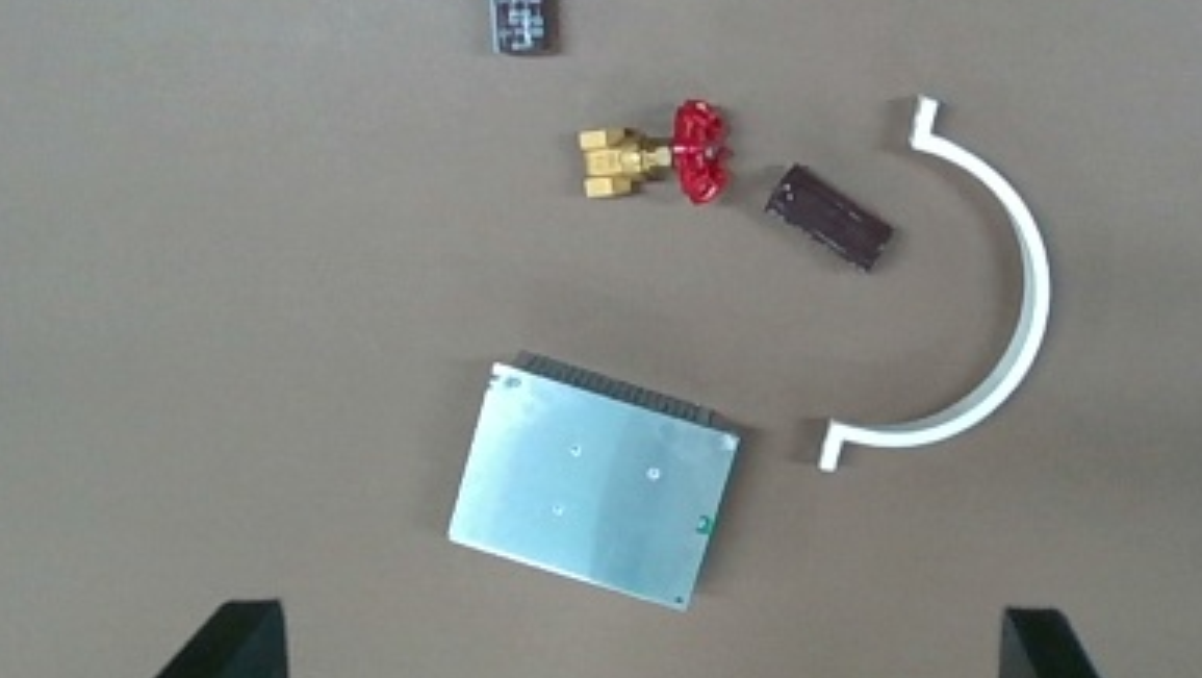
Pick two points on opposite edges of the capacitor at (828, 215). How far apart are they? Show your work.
Physical span: about 6.1 cm
Opposite edges: (779, 184), (882, 249)
Apparent span = sqrt((882 - 779)^2 + (249 - 184)^2) = 122 px
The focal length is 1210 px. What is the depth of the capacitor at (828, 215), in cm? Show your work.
Distance from the camera = focal length * physical span / apparent span = 1210 * 6.1 / 122 = 60.5 cm
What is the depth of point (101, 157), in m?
0.648
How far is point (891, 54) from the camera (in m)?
0.624
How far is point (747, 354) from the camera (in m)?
0.645
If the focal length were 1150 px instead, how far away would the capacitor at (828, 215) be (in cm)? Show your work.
Distance from the camera = focal length * physical span / apparent span = 1150 * 6.1 / 122 = 57.5 cm
